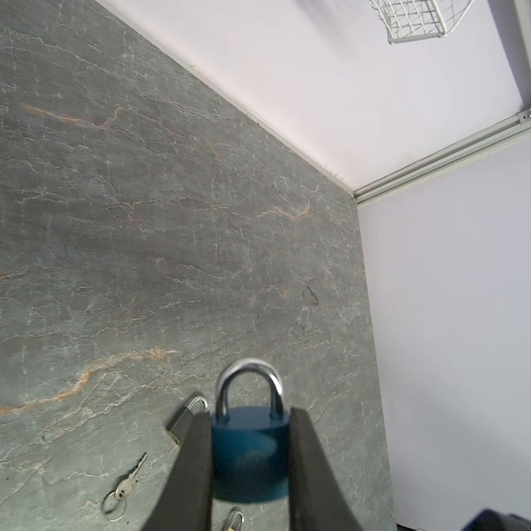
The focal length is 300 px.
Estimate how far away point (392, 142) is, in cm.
67.6
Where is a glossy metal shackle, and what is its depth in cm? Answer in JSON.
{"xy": [248, 363], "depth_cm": 9.2}
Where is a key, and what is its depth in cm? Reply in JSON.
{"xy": [125, 485], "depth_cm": 28.1}
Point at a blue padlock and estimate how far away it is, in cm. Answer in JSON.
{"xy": [252, 428], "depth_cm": 8.1}
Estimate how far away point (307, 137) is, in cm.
65.5
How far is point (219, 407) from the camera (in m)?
0.091
